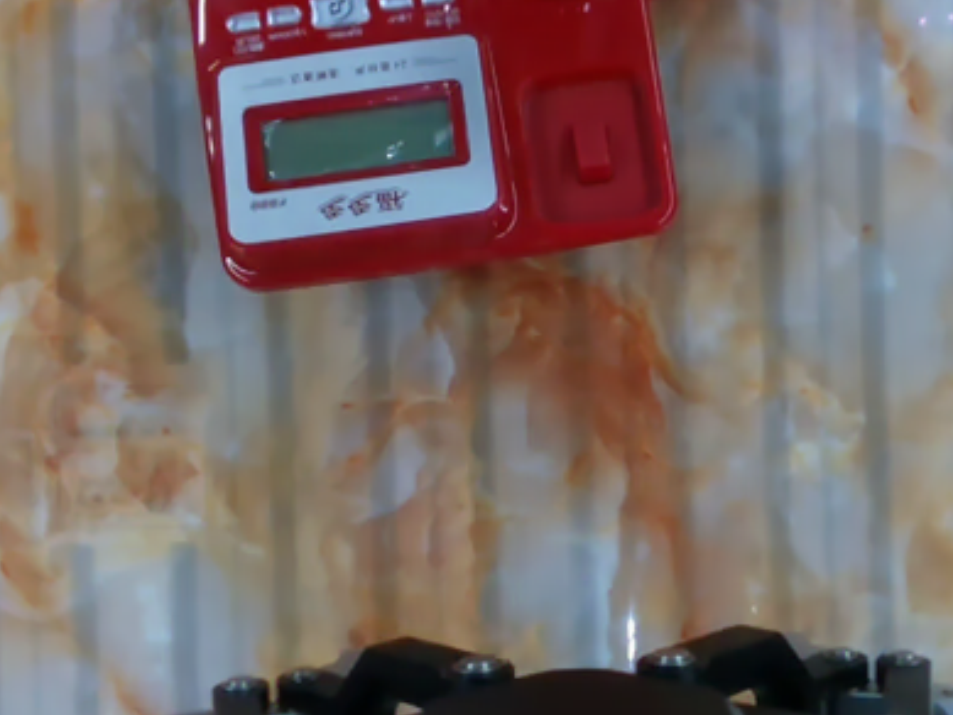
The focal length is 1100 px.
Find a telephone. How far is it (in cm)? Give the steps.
Location: (429, 77)
Opposite edges: (202, 101), (652, 45)
Size in pixels = sqrt((652 - 202)^2 + (101 - 45)^2) = 453 px
Physical size: about 16.1 cm
Distance from the camera = focal length * physical size / size in pixels = 1100 * 16.1 / 453 = 39.1 cm
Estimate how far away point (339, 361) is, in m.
0.447
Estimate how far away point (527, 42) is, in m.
0.397
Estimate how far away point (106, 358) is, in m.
0.445
